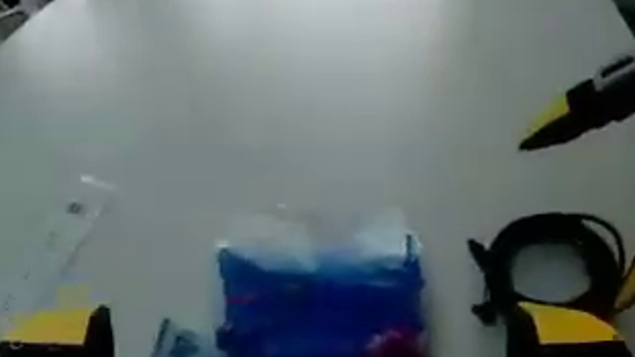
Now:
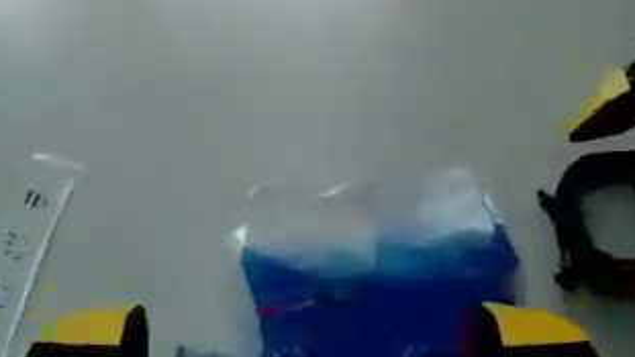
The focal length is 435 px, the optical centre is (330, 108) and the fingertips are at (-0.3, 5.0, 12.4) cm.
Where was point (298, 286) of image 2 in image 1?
[259, 281]
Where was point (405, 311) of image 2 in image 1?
[332, 308]
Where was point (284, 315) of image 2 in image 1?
[247, 303]
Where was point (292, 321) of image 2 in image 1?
[251, 308]
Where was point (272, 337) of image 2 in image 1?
[233, 318]
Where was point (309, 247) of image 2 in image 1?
[267, 253]
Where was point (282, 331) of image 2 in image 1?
[242, 315]
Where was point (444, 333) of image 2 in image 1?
[360, 331]
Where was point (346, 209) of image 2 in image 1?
[294, 224]
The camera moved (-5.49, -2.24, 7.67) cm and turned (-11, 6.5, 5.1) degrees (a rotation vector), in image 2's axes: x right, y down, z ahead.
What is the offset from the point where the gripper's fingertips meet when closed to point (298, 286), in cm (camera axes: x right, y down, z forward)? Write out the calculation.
In image 1: (259, 281)
Lens distortion: small
Without the rotation = (259, 281) rotated by (11, -6.5, -5.1) degrees = (224, 200)
Shift in y = 200 − 286 = -86 px
Pixels from centre = 200 − 108 = 92 px
Depth = (focal length × move down − pixels from centre × move ahead) ÷ shift = (435 × (-2.24) − 92 × 7.67) ÷ (-86) = (-974.4 − 705.64) ÷ (-86) = -1680.04 ÷ (-86) = 19.5 cm
Right of the camera ≈ -1.6 cm
Down from the camera ≈ 8.5 cm
Offset = (right, down, depth) − fingertips = (-1.6, 8.5, 19.5) − (-0.3, 5.0, 12.4) = (-1.3, 3.5, 7.1) cm
Is that point where the fingertips would close? no
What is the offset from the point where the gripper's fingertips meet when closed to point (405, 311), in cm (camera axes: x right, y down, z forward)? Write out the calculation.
In image 1: (332, 308)
Lens distortion: large, but it mostly cancels out here
Without the rotation = (332, 308) rotated by (11, -6.5, -5.1) degrees = (297, 216)
Shift in x = 297 − 405 = -108 px
Pixels from centre = 297 − 330 = -33 px
Depth = (focal length × move right − pixels from centre × move ahead) ÷ shift = (435 × (-5.49) − (-33) × 7.67) ÷ (-108) = (-2388.15 − (-253.11)) ÷ (-108) = -2135.04 ÷ (-108) = 19.8 cm
Right of the camera ≈ 3.7 cm
Down from the camera ≈ 10.1 cm
Offset = (right, down, depth) − fingertips = (3.7, 10.1, 19.8) − (-0.3, 5.0, 12.4) = (4.0, 5.1, 7.4) cm
Is that point where the fingertips would close? no
